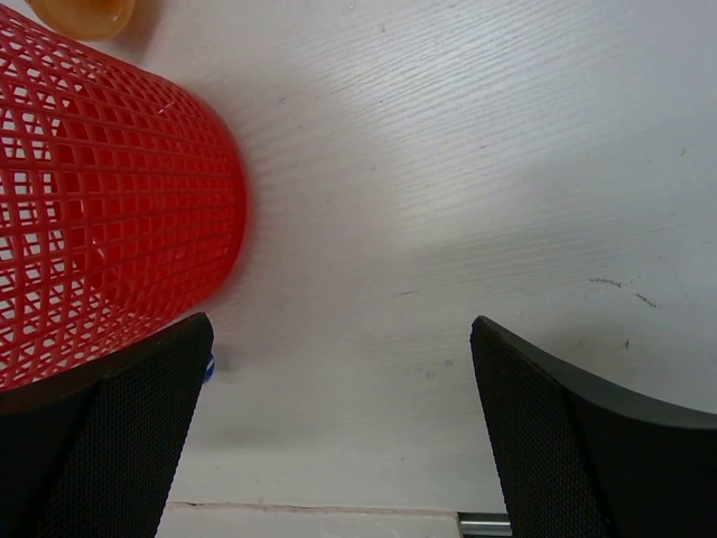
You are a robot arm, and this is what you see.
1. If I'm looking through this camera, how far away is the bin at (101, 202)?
0.201m
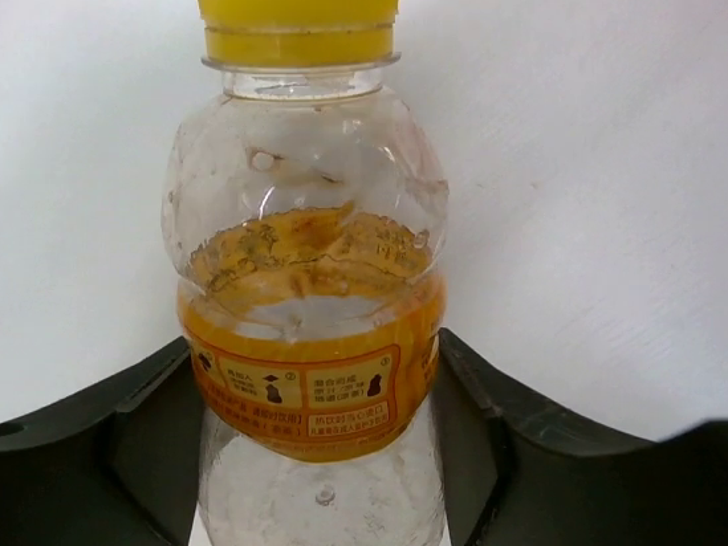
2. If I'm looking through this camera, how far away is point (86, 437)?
0.071m
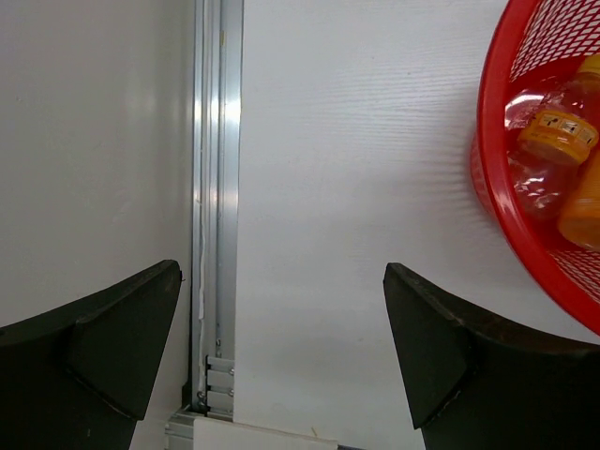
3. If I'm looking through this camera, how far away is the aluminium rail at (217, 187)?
0.468m
